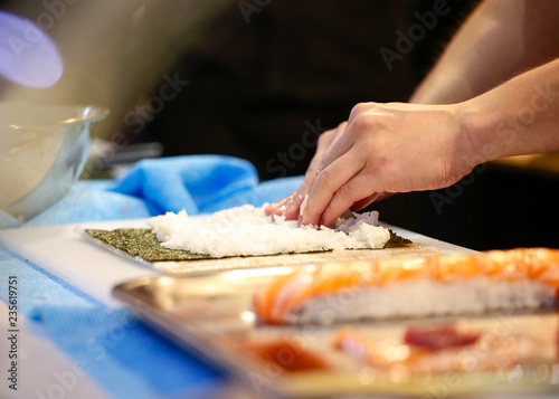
Question: Please give distance of the surface at 356,295 from the nori seaweed sheet near 161,253. (Unit: metres)
Answer: about 0.206 metres

Question: How far back from the lens is the surface at 379,300 (metres)?
Answer: about 0.566 metres

Question: Depth to the nori seaweed sheet near 161,253, please. (Unit: metres)
Answer: about 0.725 metres

Question: What's the depth of the surface at 356,295 in this frame (metres)?
Answer: about 0.563 metres

Question: The surface at 432,140 vs the surface at 230,191: is the first one farther from the camera? Return a boolean.
Answer: false

